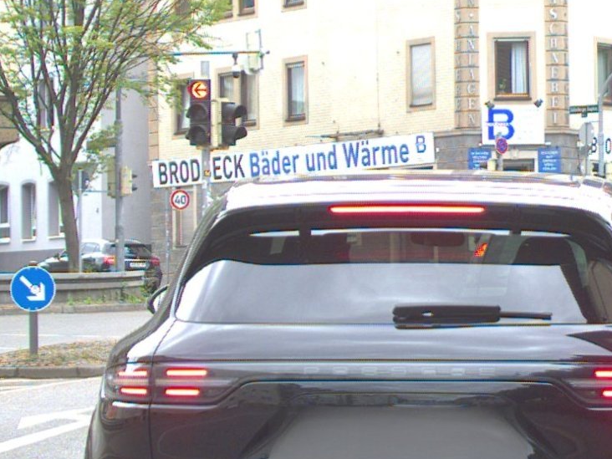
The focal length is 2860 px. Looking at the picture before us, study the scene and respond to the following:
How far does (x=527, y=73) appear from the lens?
3117 inches

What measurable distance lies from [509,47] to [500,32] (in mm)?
460

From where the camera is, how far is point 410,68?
76743mm

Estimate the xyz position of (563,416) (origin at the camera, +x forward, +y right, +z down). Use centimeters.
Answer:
(796, 72, 52)

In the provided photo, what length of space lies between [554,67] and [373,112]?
6345mm

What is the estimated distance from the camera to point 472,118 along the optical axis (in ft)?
244

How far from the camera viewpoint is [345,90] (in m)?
79.1

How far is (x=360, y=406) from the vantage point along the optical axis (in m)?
7.71

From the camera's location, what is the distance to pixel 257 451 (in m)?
7.90

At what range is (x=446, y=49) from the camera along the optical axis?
7563 cm

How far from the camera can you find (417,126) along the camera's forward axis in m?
76.4

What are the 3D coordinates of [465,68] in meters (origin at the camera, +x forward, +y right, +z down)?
(74.78, 4.15, -4.20)

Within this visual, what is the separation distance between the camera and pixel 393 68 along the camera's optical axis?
254 ft

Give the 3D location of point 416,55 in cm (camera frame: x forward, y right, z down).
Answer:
(7639, 296, -461)
